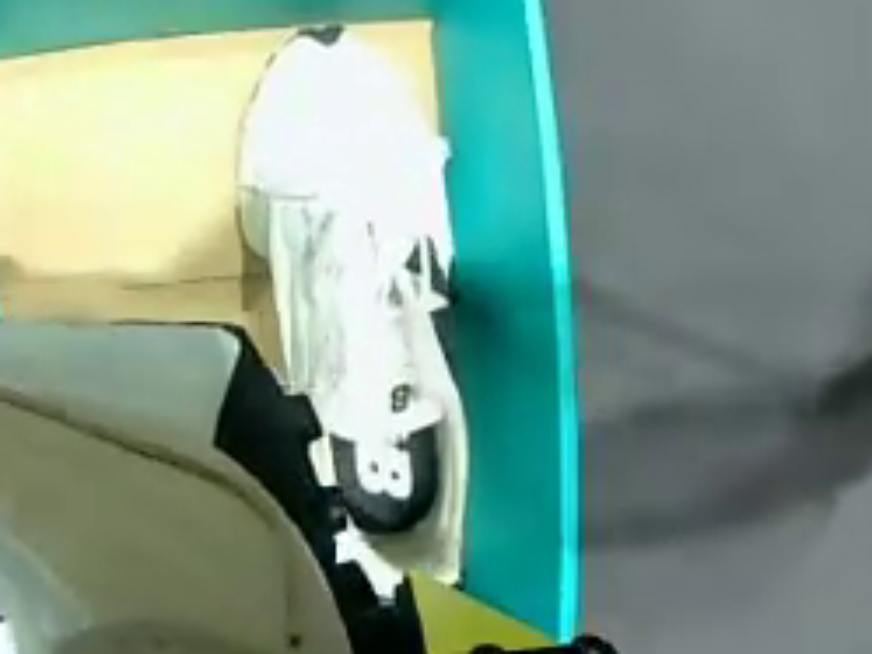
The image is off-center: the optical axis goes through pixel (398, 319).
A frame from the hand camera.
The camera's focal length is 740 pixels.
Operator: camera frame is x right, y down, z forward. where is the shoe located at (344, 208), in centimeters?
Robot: -1.5, -4.6, 34.0
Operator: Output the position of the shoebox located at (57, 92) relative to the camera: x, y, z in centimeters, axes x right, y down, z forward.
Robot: -18.4, -12.5, 38.8
